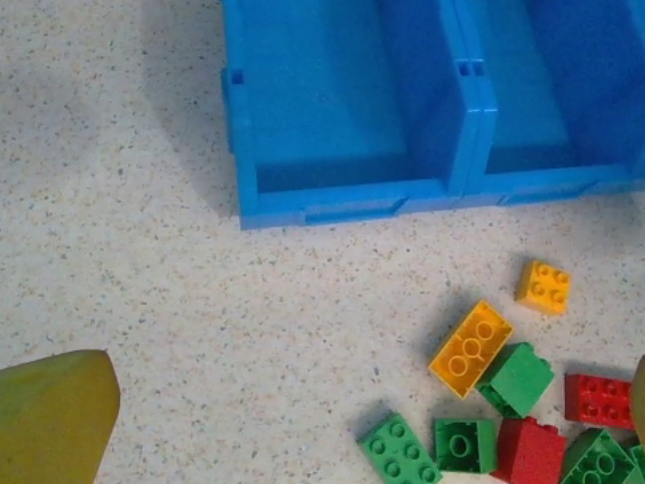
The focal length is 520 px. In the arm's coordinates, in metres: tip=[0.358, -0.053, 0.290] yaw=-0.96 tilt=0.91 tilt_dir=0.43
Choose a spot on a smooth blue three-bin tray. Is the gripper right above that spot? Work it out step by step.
Smooth blue three-bin tray: pixel (338, 203)
Spot straight below the gripper: (278, 407)
Offset right in the picture ~ 0.028 m
Offset up in the picture ~ 0.123 m
Picture right, in the arm's axes = (cos(yaw), sin(yaw)) = (cos(-0.96), sin(-0.96)) = (0.574, -0.819)
Picture up, in the arm's axes = (-sin(yaw), cos(yaw)) = (0.819, 0.574)
Move = offset right * picture right + offset up * picture up = 0.028 * (0.574, -0.819) + 0.123 * (0.819, 0.574) = (0.117, 0.048) m
Goal = tip + move = (0.358, -0.053) + (0.117, 0.048) = (0.475, -0.005) m
Distance to move = sqrt(0.117**2 + 0.048**2) = 0.126 m
Lined up (within 0.02 m)? 0.126 >= 0.02, so no
